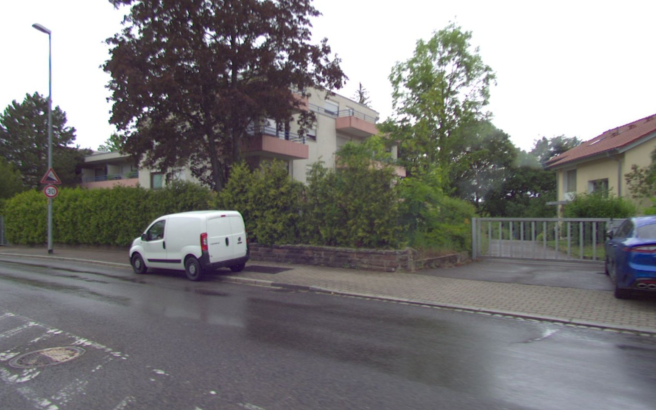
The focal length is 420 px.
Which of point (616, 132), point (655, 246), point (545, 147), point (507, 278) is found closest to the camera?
point (655, 246)

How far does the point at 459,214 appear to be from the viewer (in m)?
15.6

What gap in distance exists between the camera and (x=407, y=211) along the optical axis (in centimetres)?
1150

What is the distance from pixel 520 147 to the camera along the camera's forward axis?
205 ft

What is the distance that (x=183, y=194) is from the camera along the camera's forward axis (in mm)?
15802

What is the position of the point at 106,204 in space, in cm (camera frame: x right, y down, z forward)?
(-1030, -5, 1892)

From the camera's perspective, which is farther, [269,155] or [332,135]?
[332,135]

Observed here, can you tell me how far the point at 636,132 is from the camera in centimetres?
2420

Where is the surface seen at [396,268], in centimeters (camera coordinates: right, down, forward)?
(171, 156, 1083)

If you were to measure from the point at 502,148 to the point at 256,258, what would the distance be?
49.8 m

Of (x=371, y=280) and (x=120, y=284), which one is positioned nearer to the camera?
(x=371, y=280)

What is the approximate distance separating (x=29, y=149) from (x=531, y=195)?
6294 centimetres

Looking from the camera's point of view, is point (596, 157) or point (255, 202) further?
point (596, 157)

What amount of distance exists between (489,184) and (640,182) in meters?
31.9

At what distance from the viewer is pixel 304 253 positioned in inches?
493

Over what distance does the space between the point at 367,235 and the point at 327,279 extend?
1958 millimetres

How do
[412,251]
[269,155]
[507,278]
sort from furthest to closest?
[269,155], [412,251], [507,278]

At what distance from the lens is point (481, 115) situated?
74.6 ft

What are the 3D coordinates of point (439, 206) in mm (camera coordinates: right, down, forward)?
(3478, 42, 13687)

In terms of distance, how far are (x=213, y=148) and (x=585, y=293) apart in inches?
607

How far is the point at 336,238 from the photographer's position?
12.3 m

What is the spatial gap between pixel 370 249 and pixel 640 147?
1956cm

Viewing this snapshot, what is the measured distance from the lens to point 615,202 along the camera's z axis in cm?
1901
